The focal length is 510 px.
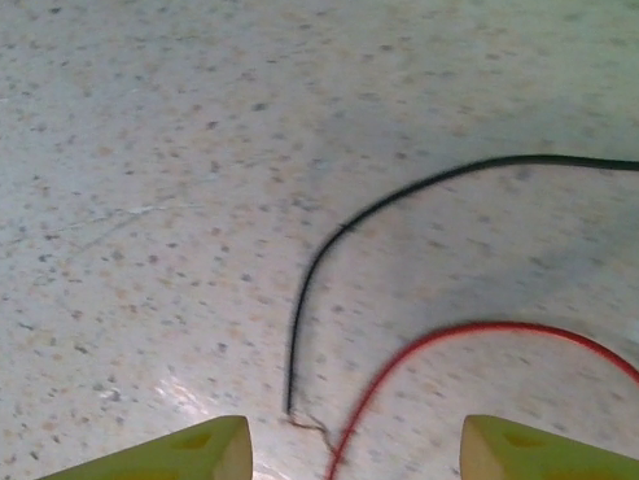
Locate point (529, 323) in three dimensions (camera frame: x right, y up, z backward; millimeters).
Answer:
(69, -28, -163)

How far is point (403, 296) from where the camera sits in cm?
17.1

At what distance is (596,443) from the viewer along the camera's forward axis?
157mm

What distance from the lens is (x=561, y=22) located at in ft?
0.547

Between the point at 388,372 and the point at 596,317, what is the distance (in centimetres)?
7.1

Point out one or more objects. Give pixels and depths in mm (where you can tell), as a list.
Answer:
- red cable (515, 324)
- tabletop (126, 131): 193 mm

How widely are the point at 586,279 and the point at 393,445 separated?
85 millimetres

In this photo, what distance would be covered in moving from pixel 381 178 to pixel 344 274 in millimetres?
36

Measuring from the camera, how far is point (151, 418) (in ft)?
0.608

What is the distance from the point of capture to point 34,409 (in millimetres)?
194

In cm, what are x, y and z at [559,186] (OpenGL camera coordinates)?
(8.0, 1.8, -16.4)

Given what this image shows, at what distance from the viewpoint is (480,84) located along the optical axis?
171mm

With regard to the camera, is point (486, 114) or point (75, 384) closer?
point (486, 114)

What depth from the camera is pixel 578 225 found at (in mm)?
162

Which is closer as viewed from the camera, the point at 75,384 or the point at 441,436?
the point at 441,436

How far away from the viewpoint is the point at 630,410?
0.156 m

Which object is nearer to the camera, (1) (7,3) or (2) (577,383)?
(2) (577,383)

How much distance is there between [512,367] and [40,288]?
174mm
